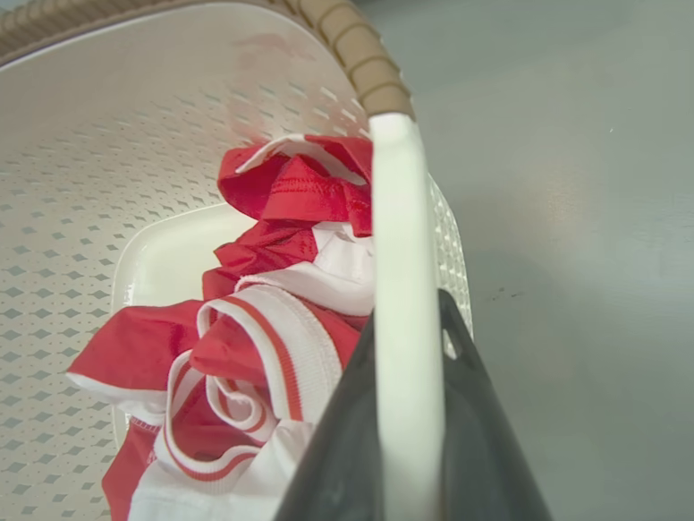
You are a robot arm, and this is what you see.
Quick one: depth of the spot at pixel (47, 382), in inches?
10.3 inches.

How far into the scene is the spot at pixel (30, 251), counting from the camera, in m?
The spot at pixel (30, 251) sits about 0.264 metres away.

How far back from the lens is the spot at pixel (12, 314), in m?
Depth: 0.260 metres.

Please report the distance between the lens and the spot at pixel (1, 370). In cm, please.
Depth: 25.2 centimetres.

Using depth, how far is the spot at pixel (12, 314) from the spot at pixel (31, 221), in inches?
2.0 inches

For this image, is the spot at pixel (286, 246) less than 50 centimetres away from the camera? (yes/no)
Yes

